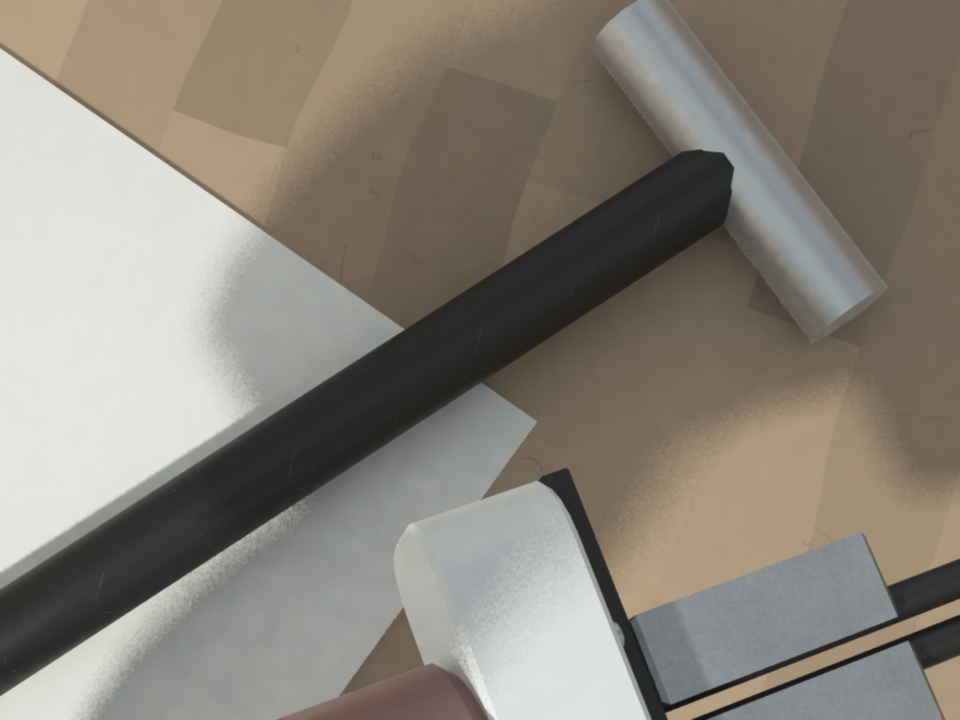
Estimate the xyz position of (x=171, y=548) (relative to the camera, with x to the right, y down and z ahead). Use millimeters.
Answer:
(-83, 51, 458)

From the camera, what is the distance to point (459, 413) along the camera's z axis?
493mm

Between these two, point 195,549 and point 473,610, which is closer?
point 473,610

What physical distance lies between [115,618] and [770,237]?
21.1cm

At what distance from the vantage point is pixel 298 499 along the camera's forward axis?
47.2 centimetres

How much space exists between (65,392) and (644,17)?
201 millimetres

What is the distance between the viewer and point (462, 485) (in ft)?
1.600

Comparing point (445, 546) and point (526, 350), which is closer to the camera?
point (445, 546)

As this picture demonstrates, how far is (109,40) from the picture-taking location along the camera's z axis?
0.524 meters

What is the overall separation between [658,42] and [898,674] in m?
0.236

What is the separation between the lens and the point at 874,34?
52.6 cm

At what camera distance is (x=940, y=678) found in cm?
47.7

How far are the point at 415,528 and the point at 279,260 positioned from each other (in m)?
0.214

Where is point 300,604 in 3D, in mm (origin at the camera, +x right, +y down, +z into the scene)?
(-51, 69, 479)

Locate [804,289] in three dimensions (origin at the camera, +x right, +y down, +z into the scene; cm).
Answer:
(9.2, -2.0, 48.0)

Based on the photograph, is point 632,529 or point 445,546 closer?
point 445,546

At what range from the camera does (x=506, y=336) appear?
47.5 centimetres

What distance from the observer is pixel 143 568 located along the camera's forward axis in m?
0.457

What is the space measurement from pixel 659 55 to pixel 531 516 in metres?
0.227

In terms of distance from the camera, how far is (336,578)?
1.576 ft

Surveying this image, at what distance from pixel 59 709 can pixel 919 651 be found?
10.00 inches
